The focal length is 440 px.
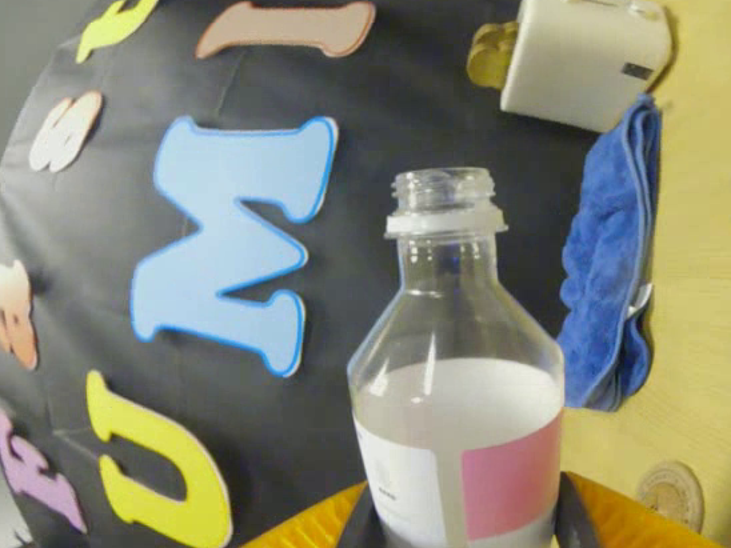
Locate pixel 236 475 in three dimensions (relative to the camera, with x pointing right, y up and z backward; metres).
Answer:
(-0.209, -0.332, -0.556)

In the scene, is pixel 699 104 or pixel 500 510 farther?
pixel 699 104

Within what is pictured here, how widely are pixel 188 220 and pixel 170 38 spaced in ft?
1.619

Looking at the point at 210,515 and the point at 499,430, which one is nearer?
the point at 499,430

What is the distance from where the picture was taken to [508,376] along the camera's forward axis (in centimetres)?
9.1

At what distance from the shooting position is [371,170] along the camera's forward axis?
1.828 feet

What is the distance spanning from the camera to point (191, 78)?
65.1 cm

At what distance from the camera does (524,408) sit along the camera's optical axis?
0.089 m

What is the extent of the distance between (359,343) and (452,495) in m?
0.448

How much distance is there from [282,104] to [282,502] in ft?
2.182

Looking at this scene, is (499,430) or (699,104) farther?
(699,104)

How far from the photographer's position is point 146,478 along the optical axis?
59.8 centimetres

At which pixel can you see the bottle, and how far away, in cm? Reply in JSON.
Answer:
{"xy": [456, 408], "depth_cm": 8.9}

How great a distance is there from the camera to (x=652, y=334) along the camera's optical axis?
0.986 feet

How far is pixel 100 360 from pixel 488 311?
756 mm

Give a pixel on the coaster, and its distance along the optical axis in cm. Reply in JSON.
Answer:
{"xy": [671, 494], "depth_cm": 19.9}

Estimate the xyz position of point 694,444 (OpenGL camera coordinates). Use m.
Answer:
(0.212, -0.130, -0.198)

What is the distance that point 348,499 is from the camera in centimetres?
12.1

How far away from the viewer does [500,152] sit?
528mm
